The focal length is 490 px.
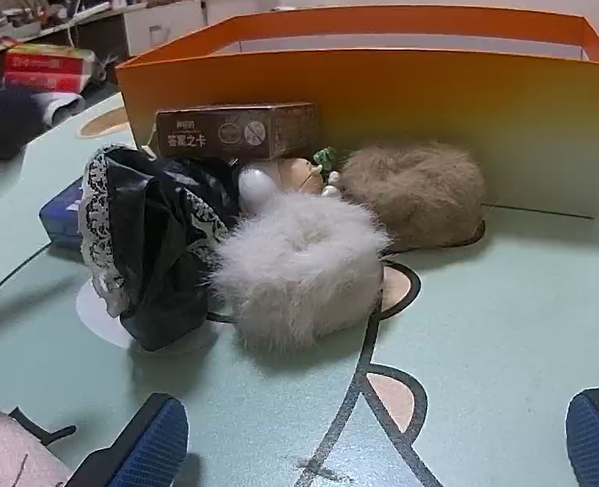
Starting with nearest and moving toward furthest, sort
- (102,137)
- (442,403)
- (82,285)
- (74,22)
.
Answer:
(442,403) < (82,285) < (102,137) < (74,22)

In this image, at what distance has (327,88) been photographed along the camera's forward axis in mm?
204

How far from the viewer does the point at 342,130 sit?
0.691ft

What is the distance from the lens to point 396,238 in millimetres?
174

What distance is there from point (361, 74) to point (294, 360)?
4.72 inches

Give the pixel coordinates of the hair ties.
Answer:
(298, 271)

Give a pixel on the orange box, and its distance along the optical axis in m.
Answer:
[369,121], 0.205 m

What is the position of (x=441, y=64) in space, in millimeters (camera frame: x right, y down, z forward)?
(54, -72, 179)

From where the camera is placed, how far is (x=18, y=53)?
57.25 inches

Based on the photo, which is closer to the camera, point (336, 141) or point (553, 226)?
point (553, 226)

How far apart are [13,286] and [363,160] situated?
175 millimetres

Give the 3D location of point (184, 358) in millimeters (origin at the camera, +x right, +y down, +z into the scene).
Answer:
(-39, 37, 155)

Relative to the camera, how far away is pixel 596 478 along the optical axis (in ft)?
0.270

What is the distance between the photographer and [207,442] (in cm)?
12.6

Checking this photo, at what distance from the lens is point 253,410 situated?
133 mm

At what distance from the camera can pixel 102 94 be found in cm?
167.4

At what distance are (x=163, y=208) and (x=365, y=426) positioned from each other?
8.5cm

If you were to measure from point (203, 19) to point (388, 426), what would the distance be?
1.490 metres

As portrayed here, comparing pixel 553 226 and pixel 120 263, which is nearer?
pixel 120 263
